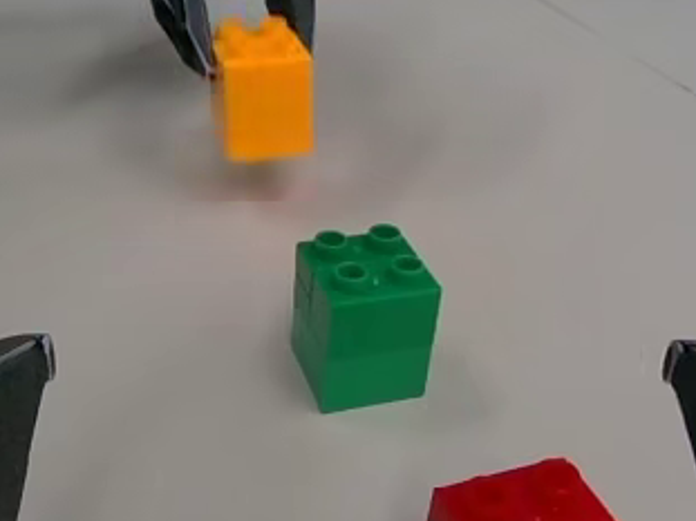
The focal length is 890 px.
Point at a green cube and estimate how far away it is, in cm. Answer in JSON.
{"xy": [365, 291], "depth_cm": 22.0}
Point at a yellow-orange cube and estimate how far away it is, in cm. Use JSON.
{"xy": [265, 63], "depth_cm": 28.5}
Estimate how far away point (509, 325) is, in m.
0.273
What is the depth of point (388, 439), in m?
0.229
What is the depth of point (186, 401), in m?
0.237
